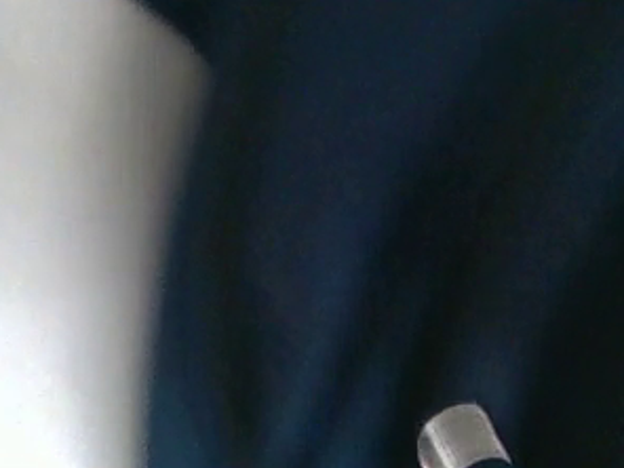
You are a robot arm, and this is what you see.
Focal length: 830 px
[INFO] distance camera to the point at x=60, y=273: 6.7 inches.
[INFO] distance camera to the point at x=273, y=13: 5.6 inches.
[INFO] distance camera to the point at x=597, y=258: 5.2 inches.
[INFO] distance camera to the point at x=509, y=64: 5.4 inches.
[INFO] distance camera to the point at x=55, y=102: 6.4 inches.
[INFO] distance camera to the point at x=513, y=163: 5.4 inches.
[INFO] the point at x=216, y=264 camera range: 6.0 inches.
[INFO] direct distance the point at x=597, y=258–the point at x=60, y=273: 4.1 inches.
